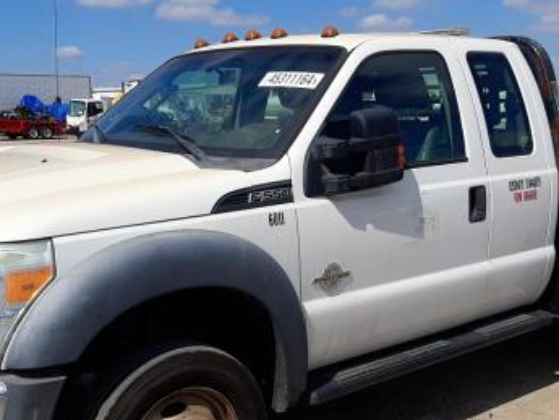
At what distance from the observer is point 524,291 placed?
4.84 m

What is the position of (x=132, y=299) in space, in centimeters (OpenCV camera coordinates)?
(-52, 32, 306)

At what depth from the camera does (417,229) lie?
4.11m

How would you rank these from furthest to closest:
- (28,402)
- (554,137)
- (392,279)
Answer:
(554,137) > (392,279) > (28,402)

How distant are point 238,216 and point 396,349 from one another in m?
1.31

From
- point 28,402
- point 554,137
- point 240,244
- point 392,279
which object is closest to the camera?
point 28,402

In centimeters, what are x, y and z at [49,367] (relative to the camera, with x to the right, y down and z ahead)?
(-78, 53, 290)

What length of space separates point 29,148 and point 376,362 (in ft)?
6.52

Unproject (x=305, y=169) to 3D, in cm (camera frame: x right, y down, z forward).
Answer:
(11, -17, 367)

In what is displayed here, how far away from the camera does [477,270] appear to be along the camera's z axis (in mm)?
4463

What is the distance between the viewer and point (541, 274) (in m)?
4.92

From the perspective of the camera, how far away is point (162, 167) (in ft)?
11.7

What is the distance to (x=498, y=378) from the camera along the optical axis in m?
5.48

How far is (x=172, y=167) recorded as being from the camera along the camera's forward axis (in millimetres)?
3570

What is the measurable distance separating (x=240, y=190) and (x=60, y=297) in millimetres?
886

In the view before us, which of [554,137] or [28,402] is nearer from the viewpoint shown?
[28,402]

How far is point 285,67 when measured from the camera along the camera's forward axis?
4.19 m

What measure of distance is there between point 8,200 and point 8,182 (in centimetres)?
23

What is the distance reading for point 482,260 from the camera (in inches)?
177

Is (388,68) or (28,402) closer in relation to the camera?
(28,402)

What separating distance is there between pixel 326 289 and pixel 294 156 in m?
0.60

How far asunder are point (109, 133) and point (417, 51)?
1.62 meters

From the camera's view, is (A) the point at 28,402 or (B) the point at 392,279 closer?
(A) the point at 28,402
